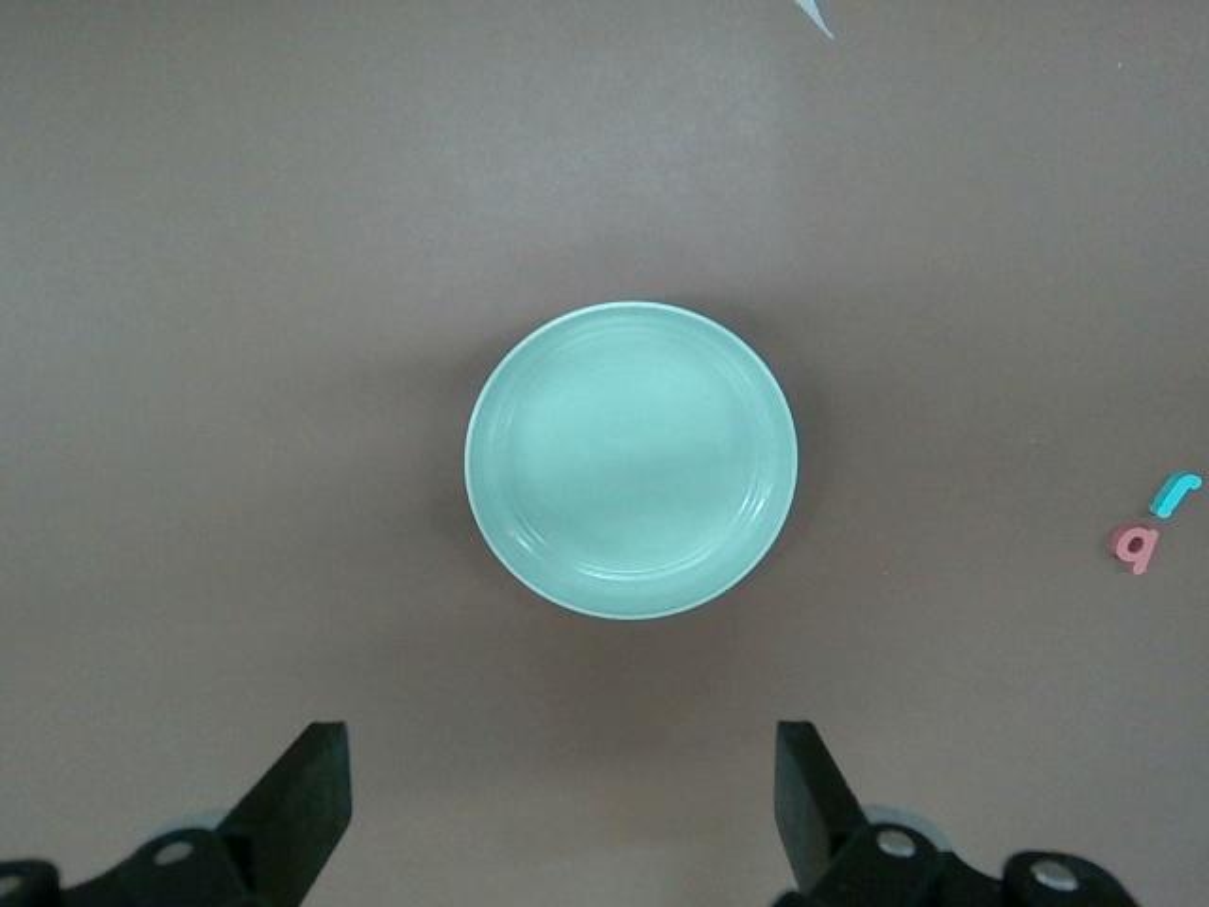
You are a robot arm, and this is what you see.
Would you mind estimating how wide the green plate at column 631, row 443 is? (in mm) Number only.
197

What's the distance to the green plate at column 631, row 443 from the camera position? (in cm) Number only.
45.1

